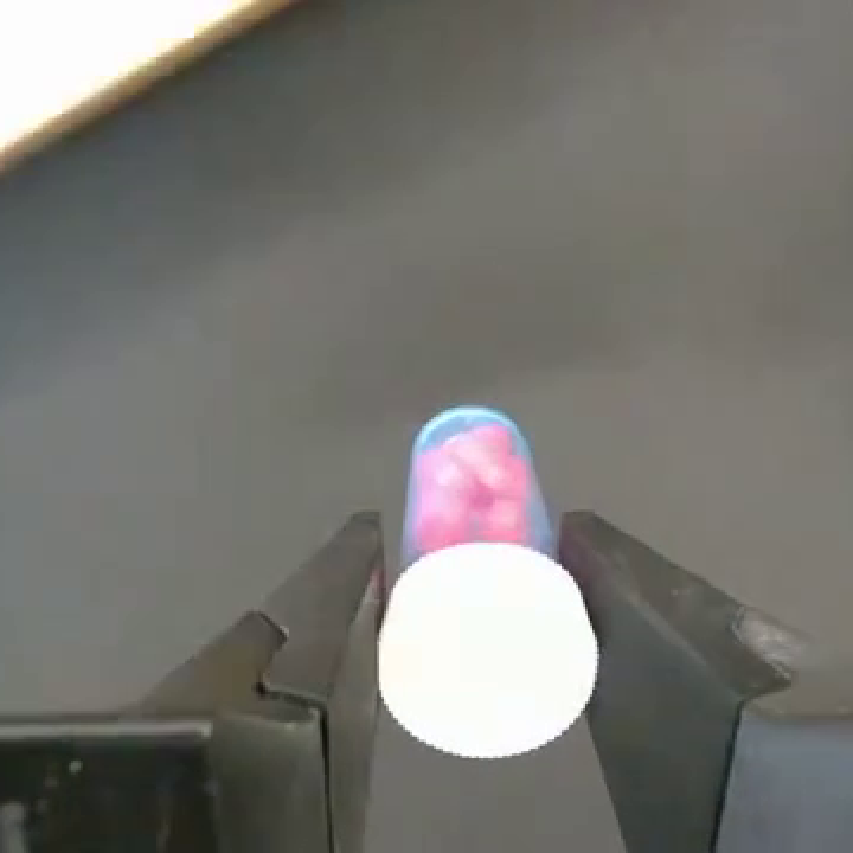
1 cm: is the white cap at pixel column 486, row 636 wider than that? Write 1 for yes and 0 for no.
1

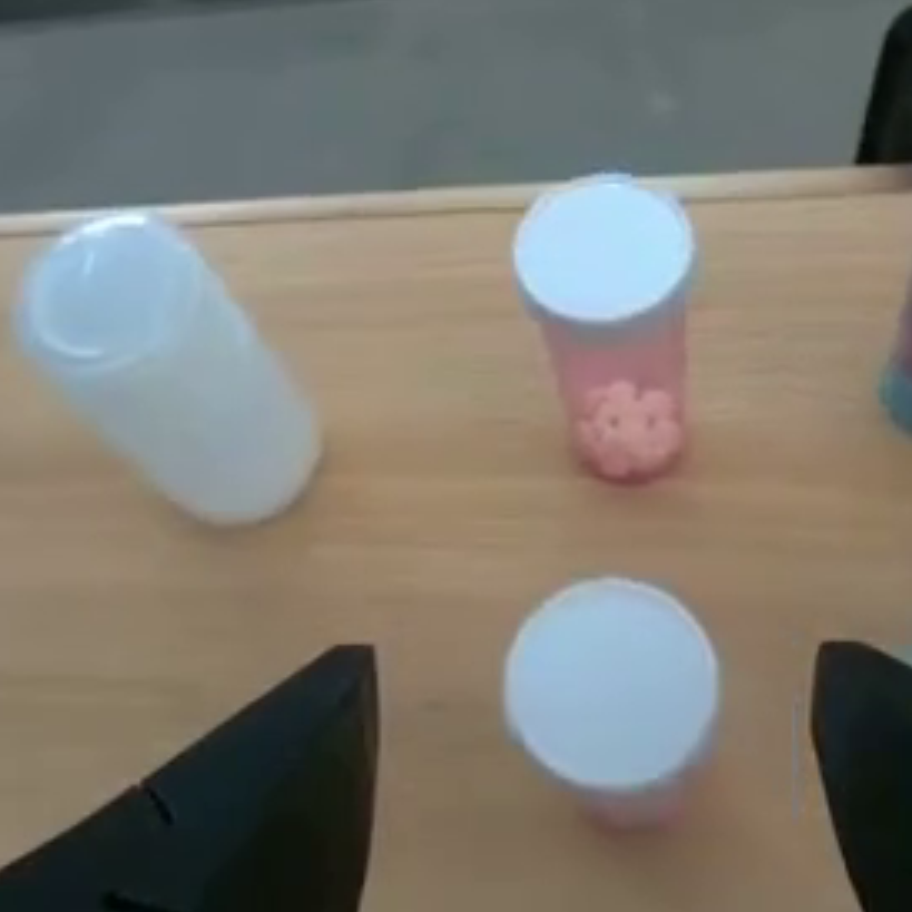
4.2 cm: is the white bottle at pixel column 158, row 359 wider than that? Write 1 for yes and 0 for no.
0

